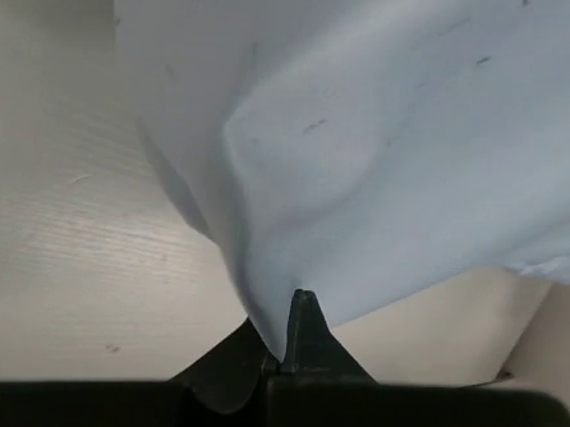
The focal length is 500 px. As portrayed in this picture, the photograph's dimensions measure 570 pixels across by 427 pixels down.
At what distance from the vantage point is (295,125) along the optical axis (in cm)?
18.8

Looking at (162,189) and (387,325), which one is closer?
(162,189)

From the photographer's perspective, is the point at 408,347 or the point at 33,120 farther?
the point at 408,347

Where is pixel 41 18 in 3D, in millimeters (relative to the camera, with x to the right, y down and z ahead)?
(-91, -73, 195)

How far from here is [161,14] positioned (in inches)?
7.72

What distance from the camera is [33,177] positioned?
21.8 cm

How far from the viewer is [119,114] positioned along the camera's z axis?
9.01 inches

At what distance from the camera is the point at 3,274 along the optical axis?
0.227 meters

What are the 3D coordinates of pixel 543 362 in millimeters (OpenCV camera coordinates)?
(454, 261, 842)

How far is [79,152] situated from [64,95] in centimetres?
2.6

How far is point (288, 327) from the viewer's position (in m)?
0.106

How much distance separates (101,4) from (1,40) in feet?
0.130

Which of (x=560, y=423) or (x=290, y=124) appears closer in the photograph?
(x=560, y=423)

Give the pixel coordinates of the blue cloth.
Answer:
(410,125)

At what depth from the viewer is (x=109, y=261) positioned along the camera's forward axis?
0.845 feet

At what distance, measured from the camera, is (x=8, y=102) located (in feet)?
0.656

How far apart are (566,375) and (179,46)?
0.874m

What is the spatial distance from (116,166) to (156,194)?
27mm
